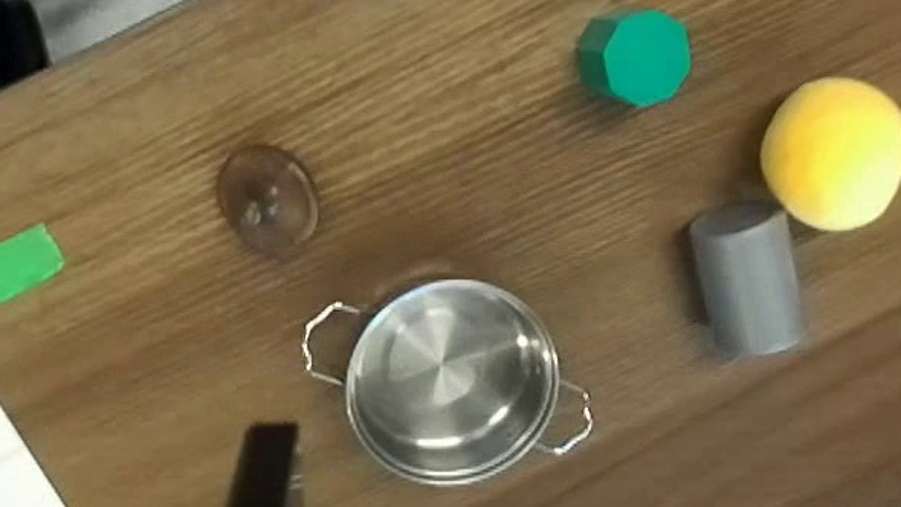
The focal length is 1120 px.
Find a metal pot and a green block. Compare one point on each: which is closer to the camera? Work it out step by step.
Metal pot: at (452, 384), depth ~ 54.1 cm
Green block: at (636, 60), depth ~ 47.0 cm
Comparison: 47.0 < 54.1
Answer: green block
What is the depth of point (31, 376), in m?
0.515
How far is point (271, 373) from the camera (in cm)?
53.1
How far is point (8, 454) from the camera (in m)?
1.276
